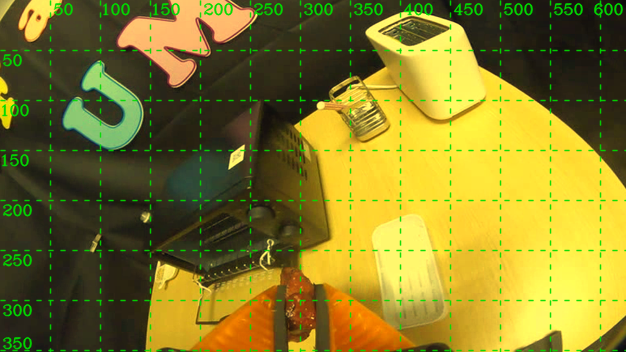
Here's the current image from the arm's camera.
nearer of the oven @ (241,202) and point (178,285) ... the oven @ (241,202)
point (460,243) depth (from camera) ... 28.8 cm
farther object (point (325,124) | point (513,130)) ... point (325,124)
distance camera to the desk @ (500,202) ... 28.1 cm
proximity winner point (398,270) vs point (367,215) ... point (398,270)
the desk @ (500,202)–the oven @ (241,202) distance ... 33.7 cm
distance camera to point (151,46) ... 59.6 cm
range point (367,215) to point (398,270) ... 13.7 cm
